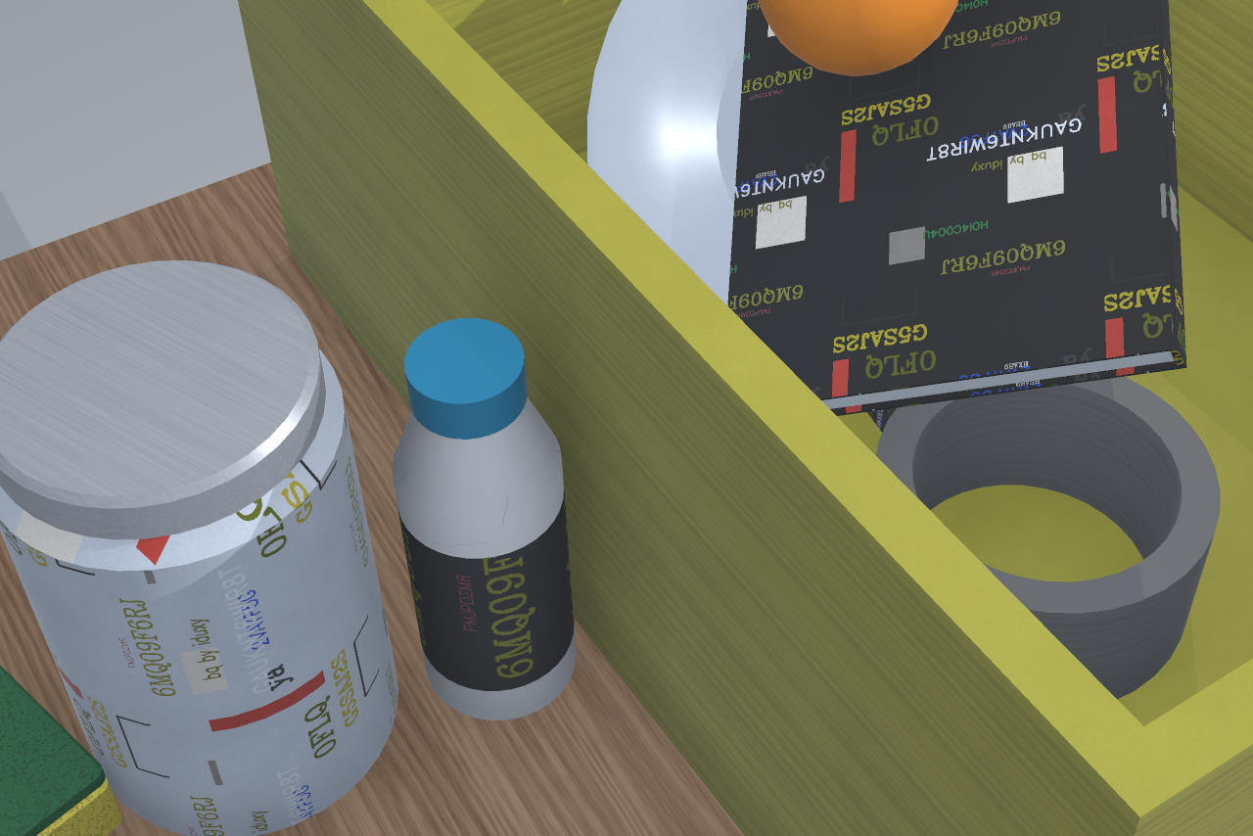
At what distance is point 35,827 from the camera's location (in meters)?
0.510

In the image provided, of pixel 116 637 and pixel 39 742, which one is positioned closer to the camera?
pixel 116 637

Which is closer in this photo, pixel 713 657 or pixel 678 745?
pixel 713 657

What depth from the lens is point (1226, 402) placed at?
2.080ft

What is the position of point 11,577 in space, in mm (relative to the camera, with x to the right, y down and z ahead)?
(-192, 50, 601)

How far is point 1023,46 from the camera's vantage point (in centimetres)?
55.3

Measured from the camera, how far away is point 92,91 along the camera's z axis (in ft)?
7.363

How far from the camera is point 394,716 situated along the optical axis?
1.819 ft

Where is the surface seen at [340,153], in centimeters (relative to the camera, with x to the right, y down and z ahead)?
(-8.8, -8.1, 59.0)

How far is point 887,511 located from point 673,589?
0.119 meters

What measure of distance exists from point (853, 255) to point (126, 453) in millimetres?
217

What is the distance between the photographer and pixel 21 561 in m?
0.460

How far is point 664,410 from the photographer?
1.484ft

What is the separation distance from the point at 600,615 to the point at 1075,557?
14.9 cm

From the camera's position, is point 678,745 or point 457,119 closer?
point 457,119

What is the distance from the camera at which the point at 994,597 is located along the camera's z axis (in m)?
0.375

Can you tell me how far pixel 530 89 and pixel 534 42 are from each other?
0.064 feet
